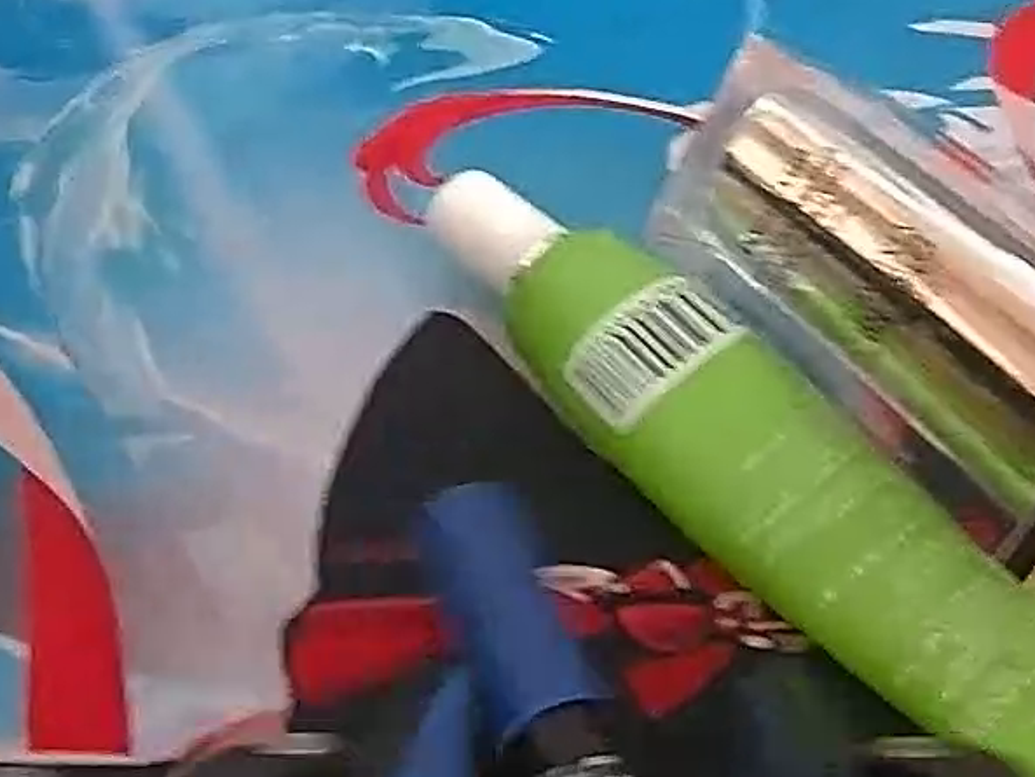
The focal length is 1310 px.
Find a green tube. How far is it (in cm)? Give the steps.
Pixel: (657, 379)
Edge pixels: (757, 592), (872, 447)
Size in pixels = sqrt((872 - 757)^2 + (592 - 447)^2) = 185 px
Real size ≈ 2.6 cm
Distance from the camera = focal length * real size / size in pixels = 1310 * 2.6 / 185 = 18.4 cm
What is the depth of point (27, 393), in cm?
21.4
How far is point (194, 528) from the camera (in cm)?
19.3
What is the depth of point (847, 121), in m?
0.192
